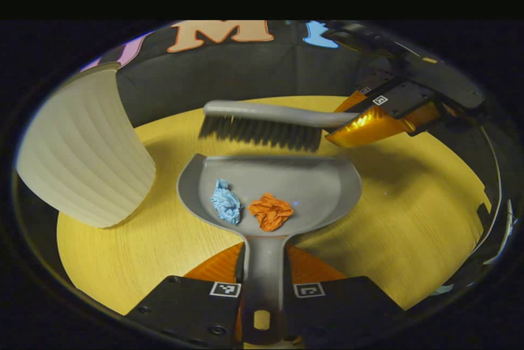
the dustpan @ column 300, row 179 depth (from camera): 22.0 cm.
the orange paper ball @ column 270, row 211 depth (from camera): 18.1 cm.
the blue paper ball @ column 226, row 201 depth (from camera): 19.1 cm.
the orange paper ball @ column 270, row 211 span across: 3.8 cm.
